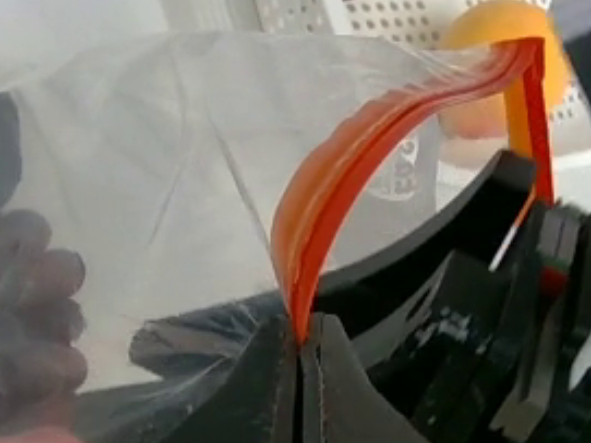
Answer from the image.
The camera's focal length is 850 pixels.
- Give an estimate of the distance between the surface at [240, 374] and the surface at [321, 230].
- 3.0 centimeters
- How much distance separates the camera from the surface at [367, 306]?
- 20.5 centimeters
- Tell me how far it is between the surface at [474, 297] and the surface at [145, 64].
- 27.9 centimeters
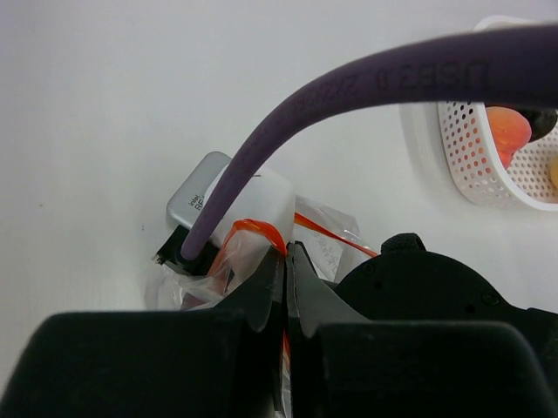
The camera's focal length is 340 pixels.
- Give an estimate of the distance between the surface at [137, 229] and the surface at [22, 200].
- 9.7 centimeters
- How much distance separates the camera from the surface at [215, 332]?
- 3.4 centimeters
- Tell me how far it is between the surface at [215, 332] and the surface at [535, 125].
- 52.8 centimeters
